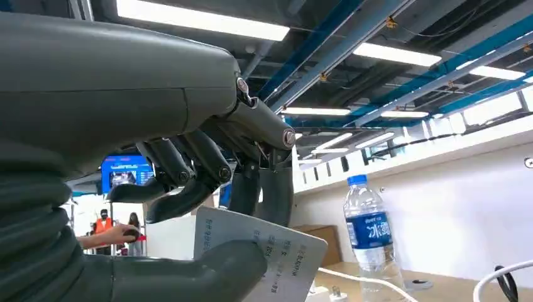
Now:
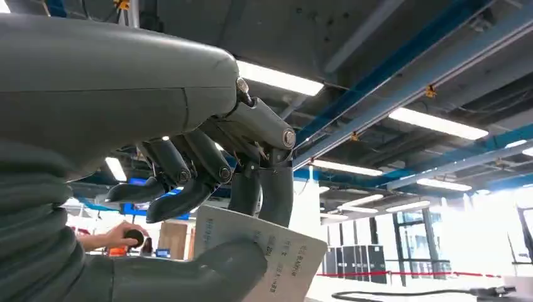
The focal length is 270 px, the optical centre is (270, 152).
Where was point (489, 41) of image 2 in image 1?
out of view
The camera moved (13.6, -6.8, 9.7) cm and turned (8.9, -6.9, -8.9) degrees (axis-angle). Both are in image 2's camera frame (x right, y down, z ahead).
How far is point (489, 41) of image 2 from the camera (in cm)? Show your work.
In image 1: out of view, so can't triangulate
Depth ≈ 192.6 cm
